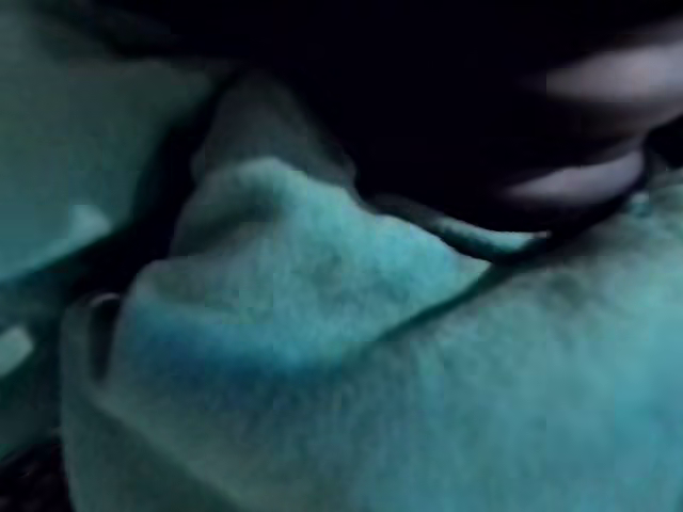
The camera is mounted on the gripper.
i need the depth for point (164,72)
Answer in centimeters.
7.5

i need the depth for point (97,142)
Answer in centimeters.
7.8

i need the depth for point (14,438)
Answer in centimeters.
6.4

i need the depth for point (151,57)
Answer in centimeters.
7.4

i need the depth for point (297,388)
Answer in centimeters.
5.5

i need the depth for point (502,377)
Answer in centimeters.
5.3

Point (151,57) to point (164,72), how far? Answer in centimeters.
0.4

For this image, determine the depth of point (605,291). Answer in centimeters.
6.6

